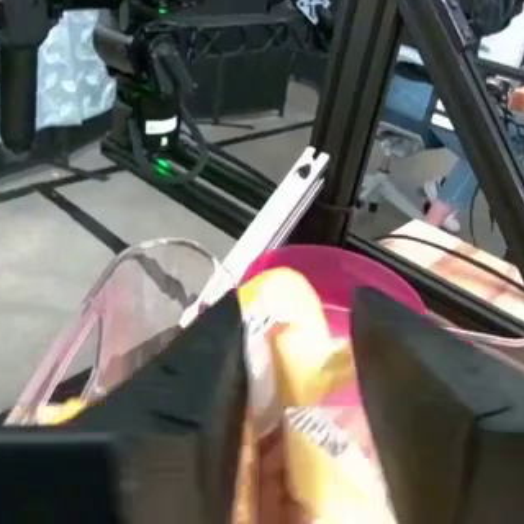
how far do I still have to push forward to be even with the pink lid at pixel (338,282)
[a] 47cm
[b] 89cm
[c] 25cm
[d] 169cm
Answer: c
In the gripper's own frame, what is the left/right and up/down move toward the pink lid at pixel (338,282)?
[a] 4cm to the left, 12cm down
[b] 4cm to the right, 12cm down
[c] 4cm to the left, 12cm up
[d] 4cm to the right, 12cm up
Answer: b
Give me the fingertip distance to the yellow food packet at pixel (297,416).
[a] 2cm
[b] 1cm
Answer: a
